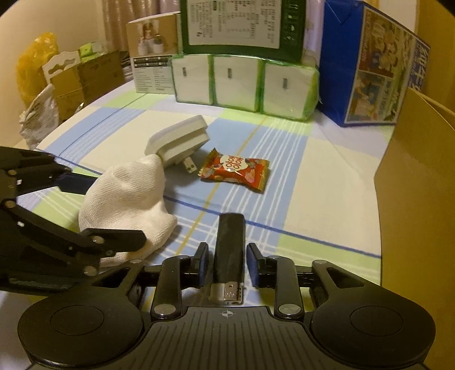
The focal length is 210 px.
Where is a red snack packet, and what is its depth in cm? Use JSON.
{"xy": [231, 168], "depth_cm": 21.5}
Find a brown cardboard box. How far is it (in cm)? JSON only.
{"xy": [90, 80], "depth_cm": 82.9}
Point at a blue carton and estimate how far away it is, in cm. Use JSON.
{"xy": [372, 57], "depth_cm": 22.6}
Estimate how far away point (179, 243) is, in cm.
17.6
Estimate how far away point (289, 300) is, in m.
0.062
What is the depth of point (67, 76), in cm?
73.5
